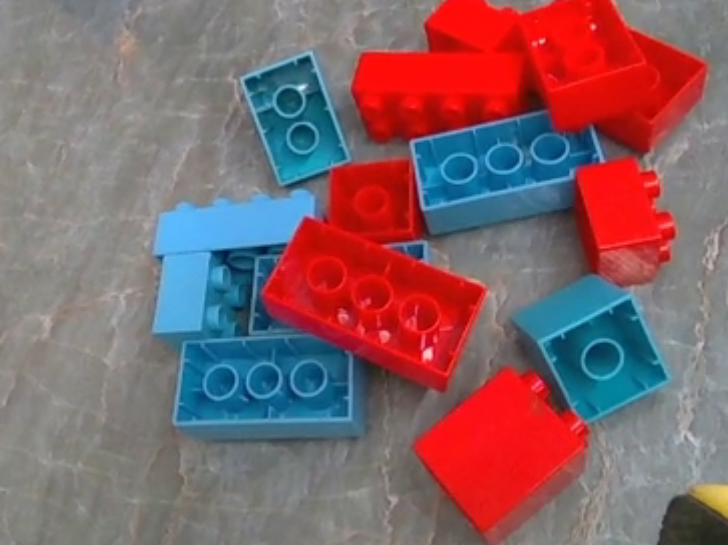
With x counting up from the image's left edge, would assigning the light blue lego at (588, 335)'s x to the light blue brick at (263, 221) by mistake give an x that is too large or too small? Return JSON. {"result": "too large"}
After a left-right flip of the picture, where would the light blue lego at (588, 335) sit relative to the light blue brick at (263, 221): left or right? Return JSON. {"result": "left"}
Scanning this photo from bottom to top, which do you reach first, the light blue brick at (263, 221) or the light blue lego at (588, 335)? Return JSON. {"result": "the light blue lego"}
